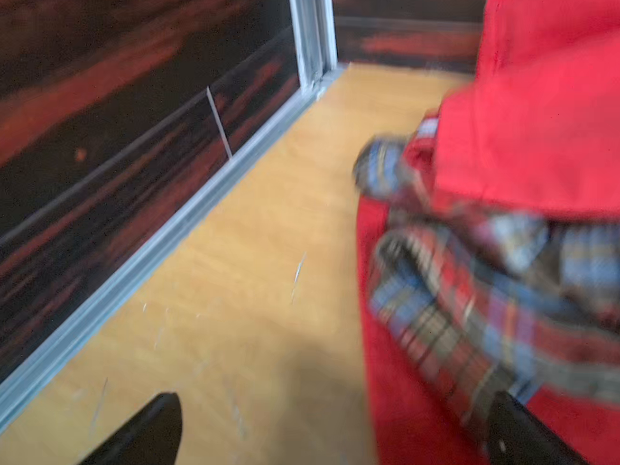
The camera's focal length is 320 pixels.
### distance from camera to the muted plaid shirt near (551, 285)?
137 mm

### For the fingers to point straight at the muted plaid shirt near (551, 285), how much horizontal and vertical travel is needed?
right by 99 mm, up by 5 mm

